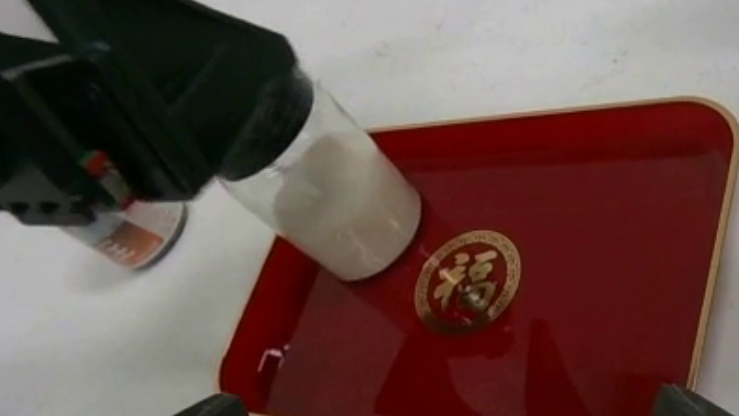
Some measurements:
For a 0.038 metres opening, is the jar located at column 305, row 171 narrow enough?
no
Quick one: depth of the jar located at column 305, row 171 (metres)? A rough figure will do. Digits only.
0.32
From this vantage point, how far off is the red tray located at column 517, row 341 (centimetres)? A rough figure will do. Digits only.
31
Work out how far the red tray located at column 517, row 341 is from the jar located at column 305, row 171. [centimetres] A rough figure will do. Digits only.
12
